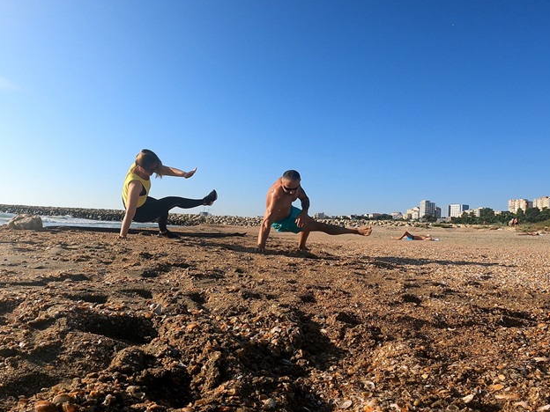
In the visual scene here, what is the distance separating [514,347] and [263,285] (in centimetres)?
184

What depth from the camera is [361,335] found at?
257 centimetres

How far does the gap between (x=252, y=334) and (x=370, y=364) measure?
630mm

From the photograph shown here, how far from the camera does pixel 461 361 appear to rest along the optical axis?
2.28 m

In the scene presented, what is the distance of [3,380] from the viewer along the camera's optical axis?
164 centimetres

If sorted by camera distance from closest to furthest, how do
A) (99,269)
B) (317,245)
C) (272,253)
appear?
(99,269) < (272,253) < (317,245)

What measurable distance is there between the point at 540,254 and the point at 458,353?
19.1 ft

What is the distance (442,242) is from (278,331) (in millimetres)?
8401

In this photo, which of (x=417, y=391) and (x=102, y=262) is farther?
(x=102, y=262)

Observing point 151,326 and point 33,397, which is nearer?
point 33,397

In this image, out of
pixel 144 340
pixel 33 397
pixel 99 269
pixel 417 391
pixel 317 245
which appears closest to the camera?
pixel 33 397

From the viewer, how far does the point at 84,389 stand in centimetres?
160

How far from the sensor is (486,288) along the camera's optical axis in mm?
4256

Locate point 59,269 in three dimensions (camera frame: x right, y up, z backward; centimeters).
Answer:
(-199, -59, -375)

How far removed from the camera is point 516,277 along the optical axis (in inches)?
194

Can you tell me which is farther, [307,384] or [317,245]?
[317,245]

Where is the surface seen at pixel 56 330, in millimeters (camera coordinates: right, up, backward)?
(-1133, -651, -2108)

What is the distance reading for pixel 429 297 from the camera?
370cm

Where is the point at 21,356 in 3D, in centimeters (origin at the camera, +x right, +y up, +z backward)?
(-117, -70, -185)

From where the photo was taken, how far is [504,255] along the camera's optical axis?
7215mm

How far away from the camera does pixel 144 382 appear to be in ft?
5.80

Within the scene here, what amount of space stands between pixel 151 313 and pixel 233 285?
1093mm

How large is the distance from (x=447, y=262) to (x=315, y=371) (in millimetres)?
4467
